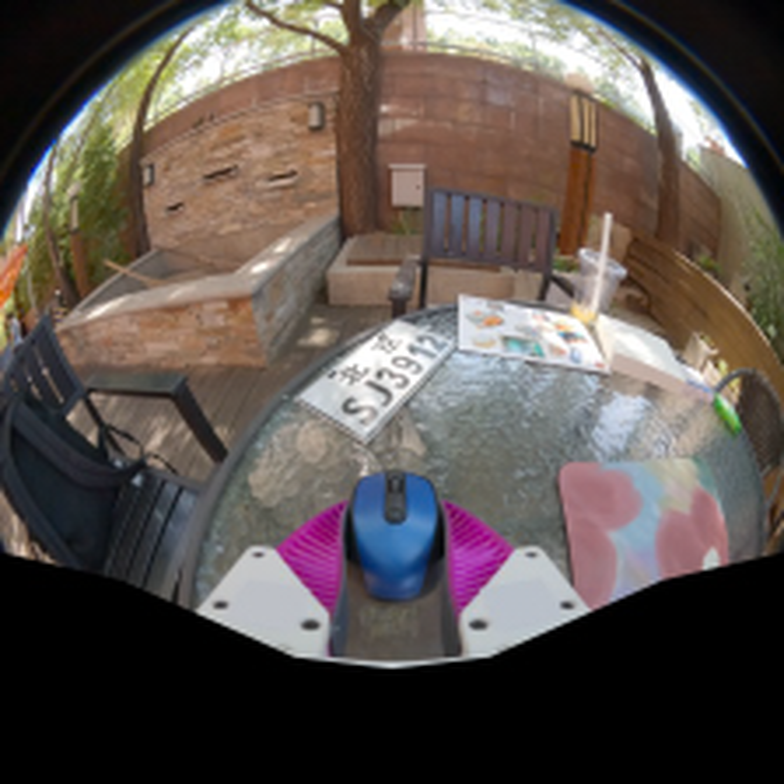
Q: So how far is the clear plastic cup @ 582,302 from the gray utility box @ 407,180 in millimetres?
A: Around 2725 mm
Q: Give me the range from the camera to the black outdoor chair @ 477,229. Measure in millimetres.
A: Around 921 mm
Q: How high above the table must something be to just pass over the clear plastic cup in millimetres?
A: Around 115 mm
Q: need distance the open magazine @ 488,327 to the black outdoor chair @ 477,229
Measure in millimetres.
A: Around 728 mm
